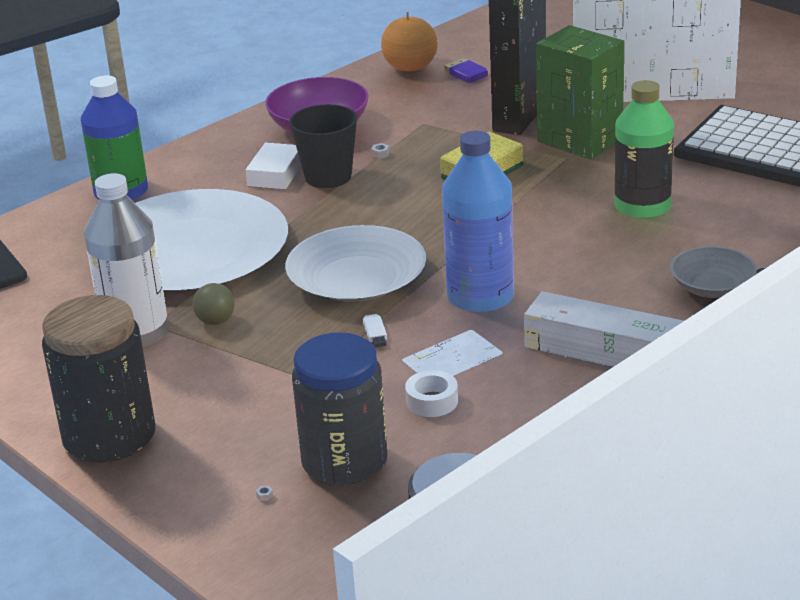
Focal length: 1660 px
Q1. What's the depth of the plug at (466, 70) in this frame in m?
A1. 2.16

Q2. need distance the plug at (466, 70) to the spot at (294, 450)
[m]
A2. 0.80

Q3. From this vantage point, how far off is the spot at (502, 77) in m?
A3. 1.99

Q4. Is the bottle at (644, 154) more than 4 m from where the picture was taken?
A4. No

